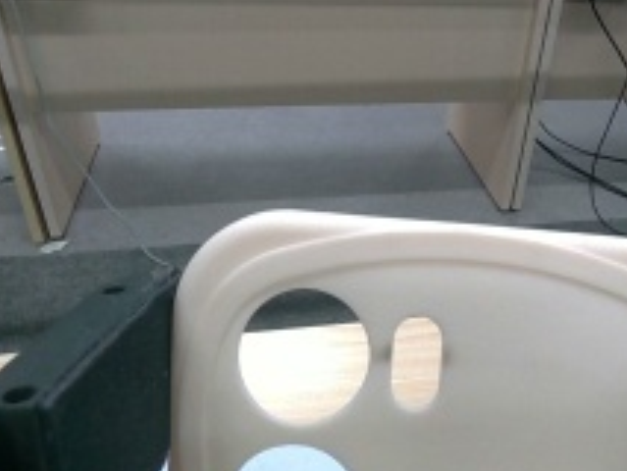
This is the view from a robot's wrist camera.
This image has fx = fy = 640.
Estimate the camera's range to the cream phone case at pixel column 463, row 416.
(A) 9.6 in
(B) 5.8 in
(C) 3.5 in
(C) 3.5 in
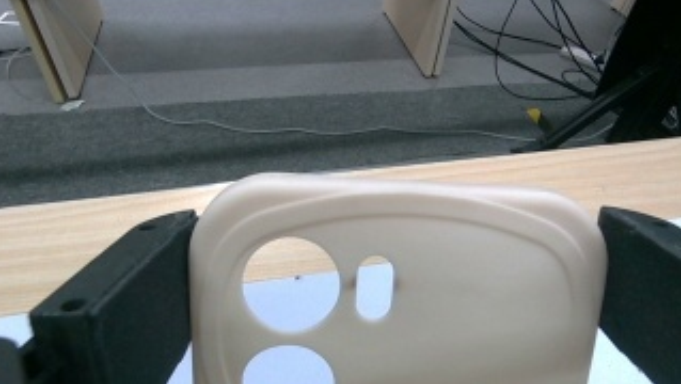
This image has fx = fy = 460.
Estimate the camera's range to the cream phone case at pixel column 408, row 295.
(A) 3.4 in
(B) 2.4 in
(A) 3.4 in
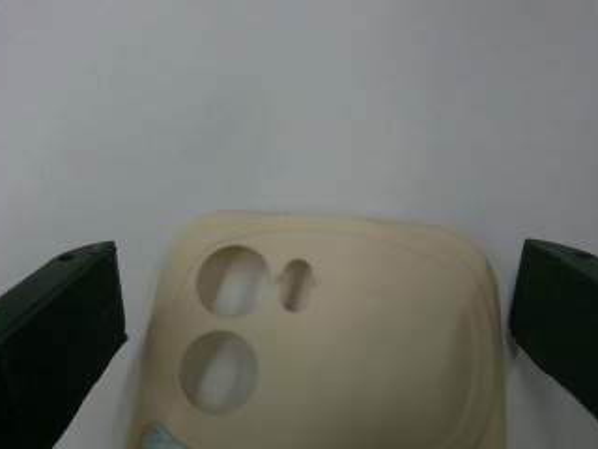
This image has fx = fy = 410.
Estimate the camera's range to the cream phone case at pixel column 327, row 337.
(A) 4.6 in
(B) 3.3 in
(B) 3.3 in
